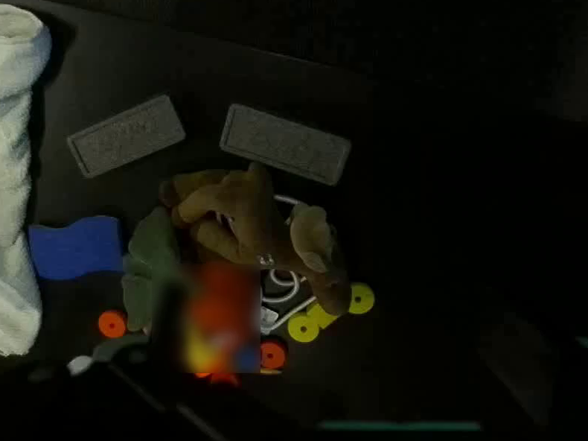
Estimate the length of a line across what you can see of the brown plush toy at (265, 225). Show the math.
Actual size ~ 20.1 cm
Edge pixels: (171, 179), (343, 263)
Apparent size = sqrt((343 - 171)**2 + (263 - 179)**2) = 191 px
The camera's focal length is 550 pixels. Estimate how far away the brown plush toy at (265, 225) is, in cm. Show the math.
Distance = focal length * actual size / apparent size = 550 * 20.1 / 191 = 57.9 cm
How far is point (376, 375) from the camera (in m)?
0.639
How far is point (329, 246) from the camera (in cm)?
53.8
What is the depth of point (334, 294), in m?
0.564
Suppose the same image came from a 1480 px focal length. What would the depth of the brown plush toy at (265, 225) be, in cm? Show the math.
Distance = focal length * actual size / apparent size = 1480 * 20.1 / 191 = 155.7 cm
